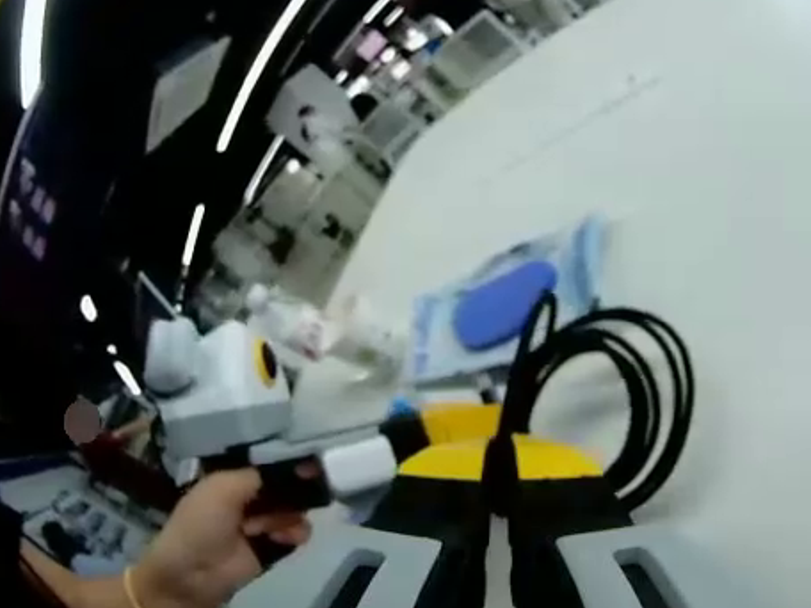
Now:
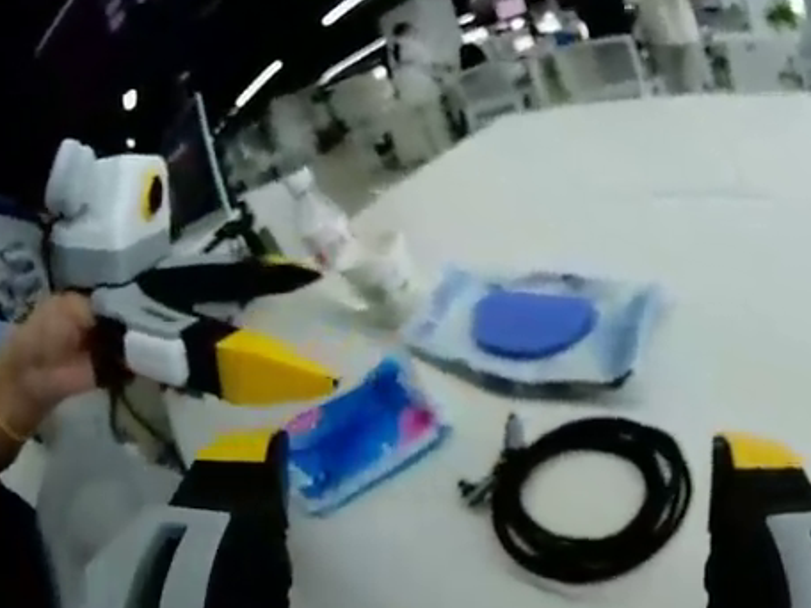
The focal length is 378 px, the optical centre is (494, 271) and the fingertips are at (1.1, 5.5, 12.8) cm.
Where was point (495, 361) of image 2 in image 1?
[487, 355]
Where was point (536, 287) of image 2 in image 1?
[493, 272]
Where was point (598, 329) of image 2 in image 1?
[559, 278]
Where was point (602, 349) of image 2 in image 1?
[567, 293]
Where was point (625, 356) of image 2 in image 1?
[587, 287]
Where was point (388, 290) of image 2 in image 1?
[375, 348]
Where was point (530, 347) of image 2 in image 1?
[511, 326]
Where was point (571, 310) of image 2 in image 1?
[530, 274]
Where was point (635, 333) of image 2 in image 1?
[587, 263]
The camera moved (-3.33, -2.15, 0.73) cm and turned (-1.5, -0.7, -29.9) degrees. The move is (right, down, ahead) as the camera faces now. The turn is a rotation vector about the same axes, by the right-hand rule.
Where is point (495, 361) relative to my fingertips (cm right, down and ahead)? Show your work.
Match in image 1: (487, 355)
Lens distortion: small
Without the rotation = (487, 355) rotated by (1.5, 0.7, 29.9) degrees = (453, 332)
Disparity in x = 453 − 495 = -42 px
Pixels from centre = 453 − 494 = -41 px
Depth = (focal length × move right − pixels from centre × move ahead) ÷ disparity = (378 × (-3.33) − (-41) × 0.73) ÷ (-42) = (-1258.74 − (-29.93)) ÷ (-42) = -1228.81 ÷ (-42) = 29.3 cm
Right of the camera ≈ 0.1 cm
Down from the camera ≈ 7.2 cm
From the fingertips = (right, down, depth) − fingertips = (0.1, 7.2, 29.3) − (1.1, 5.5, 12.8) = (-1.0, 1.7, 16.5) cm
Is that point where the fingertips would close? no
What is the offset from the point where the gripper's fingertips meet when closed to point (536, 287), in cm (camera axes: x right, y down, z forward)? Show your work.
Match in image 1: (493, 272)
Lens distortion: small
Without the rotation = (493, 272) rotated by (1.5, 0.7, 29.9) degrees = (500, 263)
Disparity in x = 500 − 536 = -36 px
Pixels from centre = 500 − 494 = 6 px
Depth = (focal length × move right − pixels from centre × move ahead) ÷ disparity = (378 × (-3.33) − 6 × 0.73) ÷ (-36) = (-1258.74 − 4.38) ÷ (-36) = -1263.12 ÷ (-36) = 35.1 cm
Right of the camera = (x − centre x) × depth ÷ focal length = (536 − 494) × 35.1 ÷ 378 = 3.9 cm
Down from the camera = (y − centre y) × depth ÷ focal length = (287 − 271) × 35.1 ÷ 378 = 1.5 cm
From the fingertips = (right, down, depth) − fingertips = (3.9, 1.5, 35.1) − (1.1, 5.5, 12.8) = (2.8, -4.0, 22.3) cm
Is that point where the fingertips would close? no
